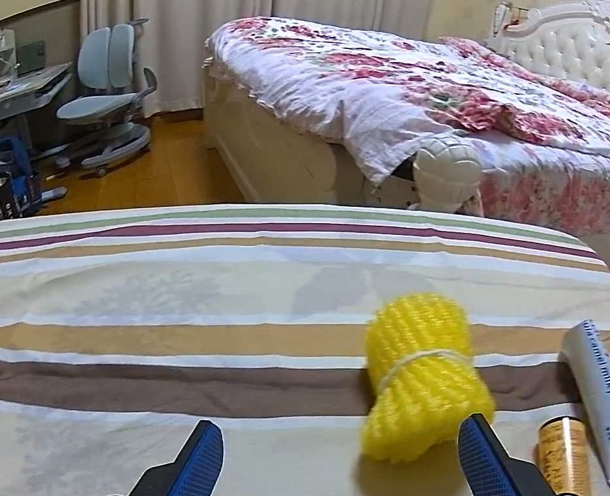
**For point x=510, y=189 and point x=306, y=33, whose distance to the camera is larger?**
point x=306, y=33

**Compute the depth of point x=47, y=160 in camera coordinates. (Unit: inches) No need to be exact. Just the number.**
83

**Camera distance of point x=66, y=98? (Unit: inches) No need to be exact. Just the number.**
83

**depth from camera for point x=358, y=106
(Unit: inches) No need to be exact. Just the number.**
24

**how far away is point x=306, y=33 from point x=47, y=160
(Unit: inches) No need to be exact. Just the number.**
67

